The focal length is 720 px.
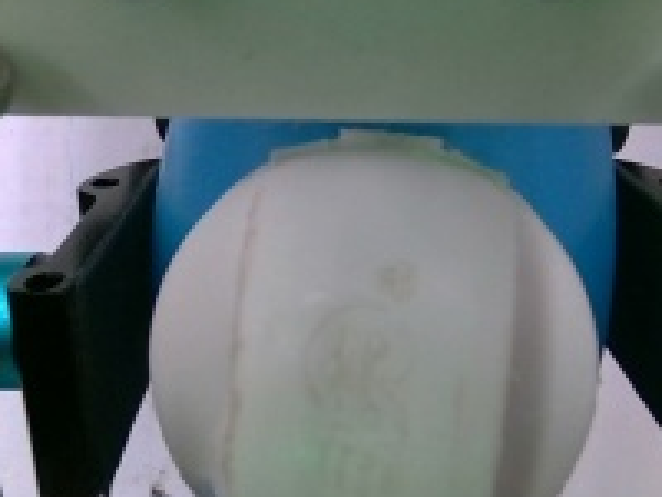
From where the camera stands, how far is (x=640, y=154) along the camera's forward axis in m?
0.324

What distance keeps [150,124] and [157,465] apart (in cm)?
15.7

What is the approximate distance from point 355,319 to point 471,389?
1.1 centimetres

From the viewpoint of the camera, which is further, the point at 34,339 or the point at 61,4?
the point at 34,339

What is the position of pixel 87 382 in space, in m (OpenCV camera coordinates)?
(-0.027, 0.015, 0.081)

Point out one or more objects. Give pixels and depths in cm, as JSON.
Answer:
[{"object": "white cap", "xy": [369, 346], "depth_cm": 6.1}]

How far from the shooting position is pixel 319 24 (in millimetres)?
57

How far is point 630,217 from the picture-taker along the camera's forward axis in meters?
0.105

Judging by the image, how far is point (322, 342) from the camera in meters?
0.062

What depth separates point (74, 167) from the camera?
324 millimetres

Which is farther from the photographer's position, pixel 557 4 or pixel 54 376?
pixel 54 376

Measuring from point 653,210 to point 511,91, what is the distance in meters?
0.044

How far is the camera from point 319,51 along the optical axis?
2.33 inches

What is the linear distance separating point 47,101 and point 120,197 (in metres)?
0.034

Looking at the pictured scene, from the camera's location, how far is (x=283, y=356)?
61 millimetres

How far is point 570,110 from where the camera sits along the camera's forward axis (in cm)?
6.3

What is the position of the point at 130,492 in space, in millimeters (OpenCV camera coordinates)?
(-93, 112, 339)

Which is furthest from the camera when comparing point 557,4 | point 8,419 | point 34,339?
point 8,419
